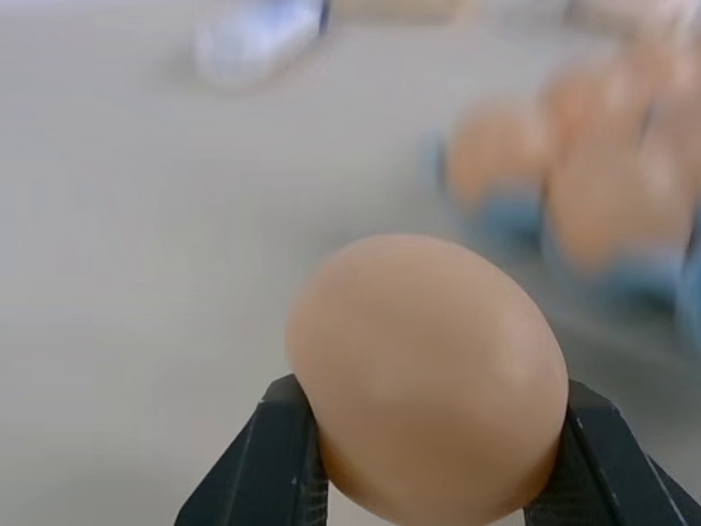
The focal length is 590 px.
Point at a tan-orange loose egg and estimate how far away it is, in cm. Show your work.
Pixel: (424, 379)
Edges: (317, 419), (555, 338)
Span in pixels = sqrt((555 - 317)**2 + (419 - 338)**2) = 251 px
Physical span ~ 3.5 cm
Depth = focal length * physical span / span in pixels = 590 * 3.5 / 251 = 8.2 cm
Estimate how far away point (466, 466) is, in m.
0.074
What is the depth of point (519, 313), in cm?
8.1
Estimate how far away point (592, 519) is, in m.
0.067
